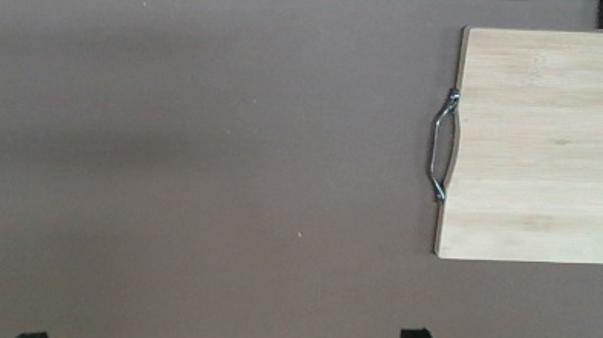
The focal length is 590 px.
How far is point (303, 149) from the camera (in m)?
0.585
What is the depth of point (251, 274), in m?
0.621
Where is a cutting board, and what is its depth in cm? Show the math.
Position in the image: (571, 161)
Edges: (593, 262), (601, 32)
Span in the image = √((601 − 593)² + (262 − 32)²) = 230 px
Actual span ≈ 23.8 cm
Depth = focal length × actual span ÷ span in the image = 590 × 23.8 ÷ 230 = 61.1 cm
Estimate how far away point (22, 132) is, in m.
0.578
